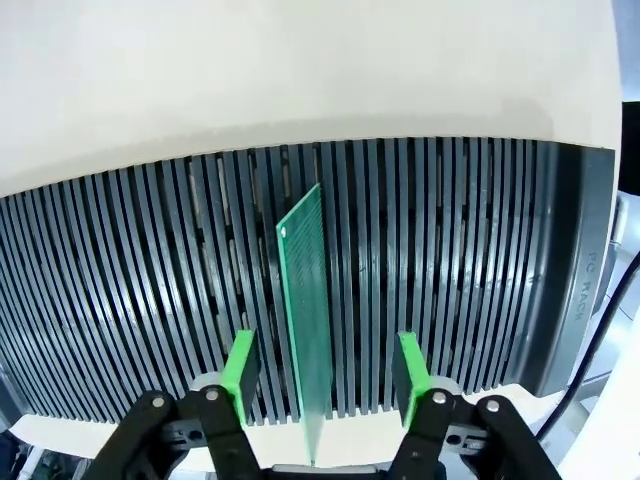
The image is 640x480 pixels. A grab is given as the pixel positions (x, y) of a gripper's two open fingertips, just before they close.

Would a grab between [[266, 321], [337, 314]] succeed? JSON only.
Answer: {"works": true}

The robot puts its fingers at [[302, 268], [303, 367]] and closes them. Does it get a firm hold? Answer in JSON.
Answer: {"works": false, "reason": "too_narrow"}

